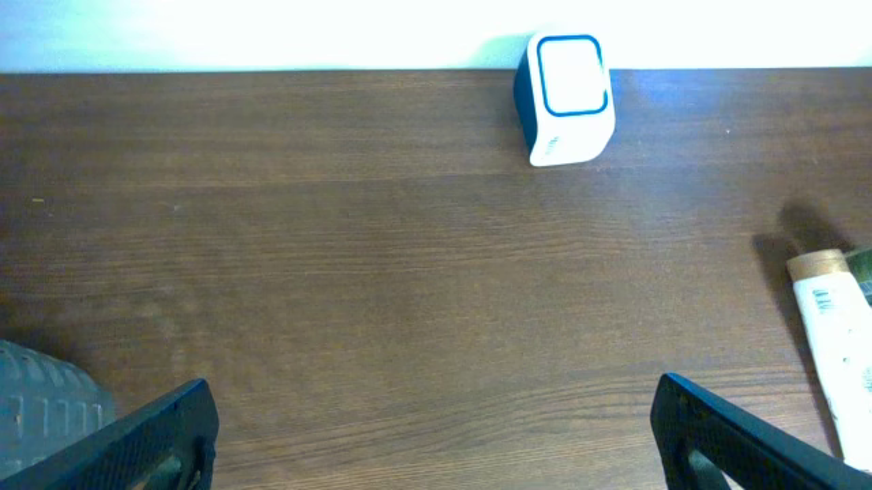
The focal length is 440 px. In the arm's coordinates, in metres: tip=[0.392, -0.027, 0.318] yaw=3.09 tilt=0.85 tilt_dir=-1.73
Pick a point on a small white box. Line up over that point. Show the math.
Small white box: pixel (564, 102)
Going straight down, the gripper lands at: (394, 418)
Error right in the image ≈ 0.160 m
Error up in the image ≈ 0.306 m
Image right, in the arm's axes = (cos(yaw), sin(yaw)) = (cos(3.09), sin(3.09)) = (-0.999, 0.052)
Image up, in the arm's axes = (-sin(yaw), cos(yaw)) = (-0.052, -0.999)
Move = error right × image right + error up × image up = 0.160 × (-0.999, 0.052) + 0.306 × (-0.052, -0.999) = (-0.176, -0.297) m
New position = tip + move = (0.392, -0.027) + (-0.176, -0.297) = (0.216, -0.324) m
Length of the move = √((-0.176)² + (-0.297)²) = 0.345 m
Lined up before the move (within 0.02 m)? 0.345 ≥ 0.02, so no
